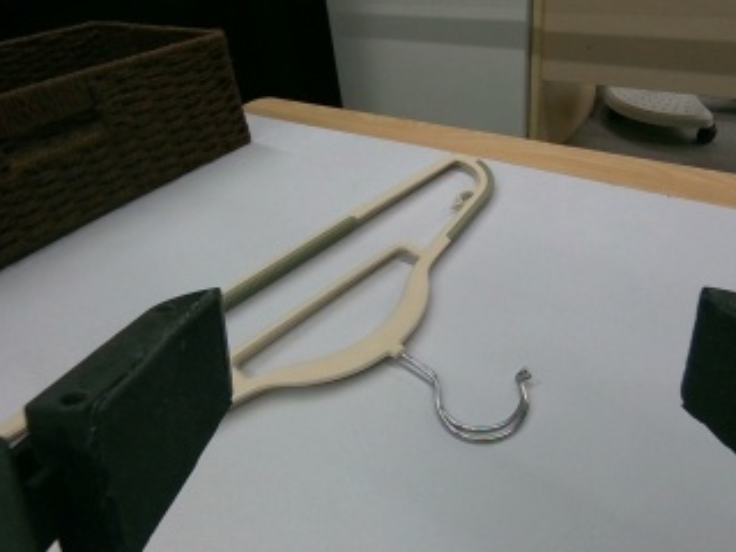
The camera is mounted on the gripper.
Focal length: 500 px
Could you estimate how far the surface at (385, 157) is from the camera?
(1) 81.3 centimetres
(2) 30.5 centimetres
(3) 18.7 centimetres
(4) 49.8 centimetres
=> (4)
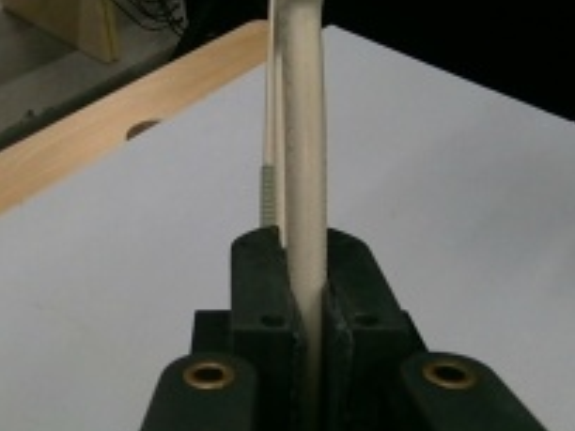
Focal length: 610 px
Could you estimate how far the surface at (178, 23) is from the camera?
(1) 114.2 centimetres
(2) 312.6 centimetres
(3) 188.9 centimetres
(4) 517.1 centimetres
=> (3)
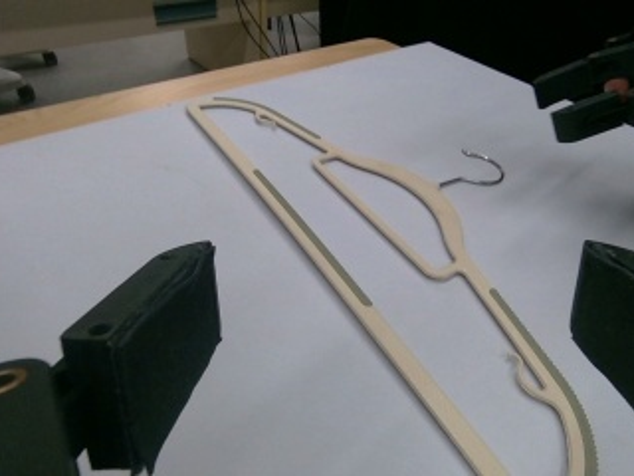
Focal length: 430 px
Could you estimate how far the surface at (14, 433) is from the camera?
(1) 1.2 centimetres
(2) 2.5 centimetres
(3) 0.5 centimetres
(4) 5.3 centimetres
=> (4)
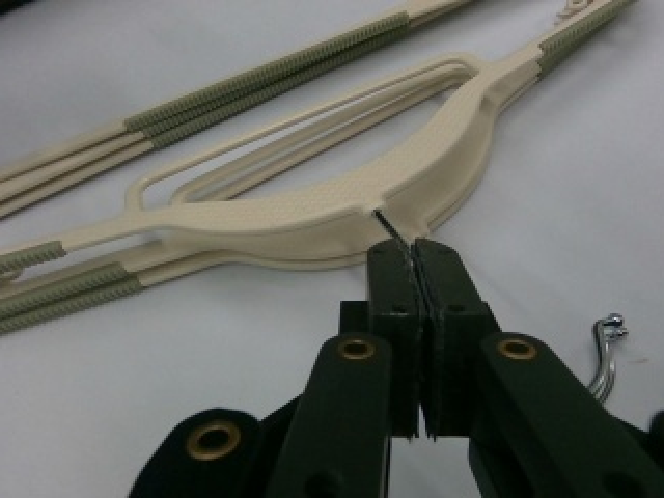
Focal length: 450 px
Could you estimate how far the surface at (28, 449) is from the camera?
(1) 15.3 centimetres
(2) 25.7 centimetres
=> (1)
